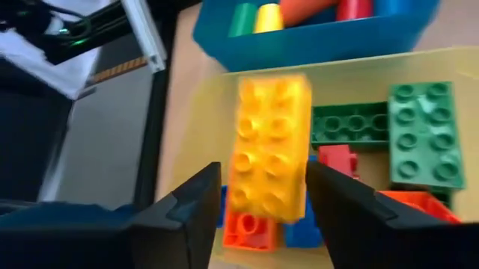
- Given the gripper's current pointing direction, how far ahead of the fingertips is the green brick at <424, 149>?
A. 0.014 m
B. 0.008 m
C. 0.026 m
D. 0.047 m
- C
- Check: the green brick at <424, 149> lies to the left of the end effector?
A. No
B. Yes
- A
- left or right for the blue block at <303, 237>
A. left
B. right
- B
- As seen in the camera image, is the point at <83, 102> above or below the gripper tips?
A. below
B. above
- B
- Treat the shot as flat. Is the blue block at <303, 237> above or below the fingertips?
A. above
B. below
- B
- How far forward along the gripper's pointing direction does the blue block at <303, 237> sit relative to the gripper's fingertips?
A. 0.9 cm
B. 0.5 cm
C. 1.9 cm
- C
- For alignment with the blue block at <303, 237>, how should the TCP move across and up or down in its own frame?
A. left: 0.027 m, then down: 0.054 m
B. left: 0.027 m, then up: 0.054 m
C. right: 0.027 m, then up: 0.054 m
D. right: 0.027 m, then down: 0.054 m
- D
